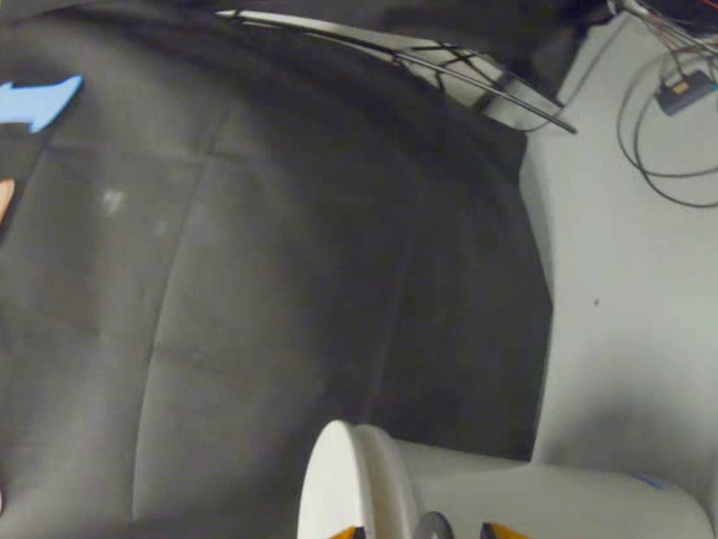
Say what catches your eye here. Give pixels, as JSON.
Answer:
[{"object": "pale glossy floor", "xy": [660, 299]}]

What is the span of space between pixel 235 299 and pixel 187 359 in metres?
0.108

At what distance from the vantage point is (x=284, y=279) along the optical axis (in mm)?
532

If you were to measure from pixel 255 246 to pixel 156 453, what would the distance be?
342mm

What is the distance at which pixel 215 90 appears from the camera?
0.593 m

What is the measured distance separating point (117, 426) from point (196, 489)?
0.481 feet

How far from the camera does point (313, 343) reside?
1.711ft

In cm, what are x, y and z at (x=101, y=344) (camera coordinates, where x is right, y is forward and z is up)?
(-35.8, 47.9, -9.3)

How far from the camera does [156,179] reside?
21.51 inches

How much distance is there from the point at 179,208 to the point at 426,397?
1.500 ft

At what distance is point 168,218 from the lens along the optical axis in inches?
21.07

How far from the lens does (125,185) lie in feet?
1.770

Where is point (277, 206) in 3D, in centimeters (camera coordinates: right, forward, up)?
(-11.1, 55.5, 10.0)

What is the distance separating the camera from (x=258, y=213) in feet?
1.801

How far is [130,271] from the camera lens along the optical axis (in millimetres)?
512

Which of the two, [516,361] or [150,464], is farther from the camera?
[516,361]
